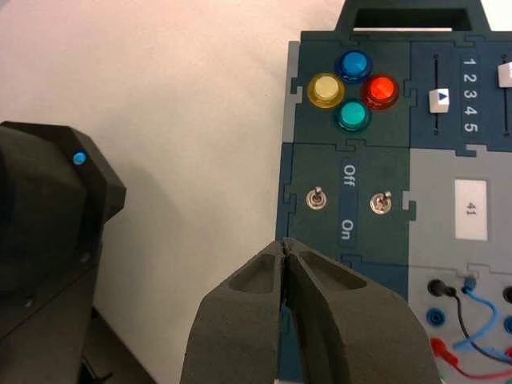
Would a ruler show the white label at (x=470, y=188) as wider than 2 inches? No.
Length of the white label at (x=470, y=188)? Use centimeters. 4.9 centimeters.
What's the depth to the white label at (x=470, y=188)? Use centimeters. 28.0 centimeters.
